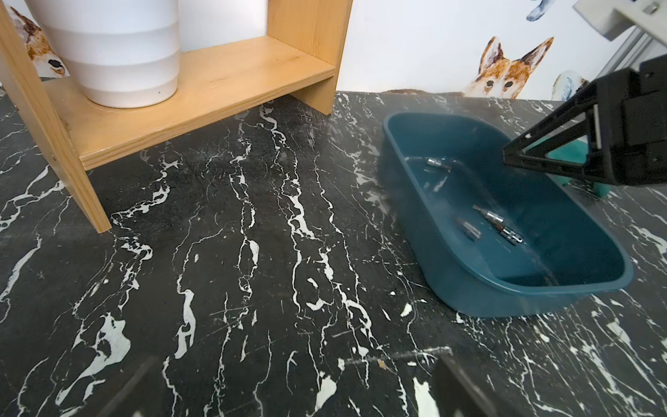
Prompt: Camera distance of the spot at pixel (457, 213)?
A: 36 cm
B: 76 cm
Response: A

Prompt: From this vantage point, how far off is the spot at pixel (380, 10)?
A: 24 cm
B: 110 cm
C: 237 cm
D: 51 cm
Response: D

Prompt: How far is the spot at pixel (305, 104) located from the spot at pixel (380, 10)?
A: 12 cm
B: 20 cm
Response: B

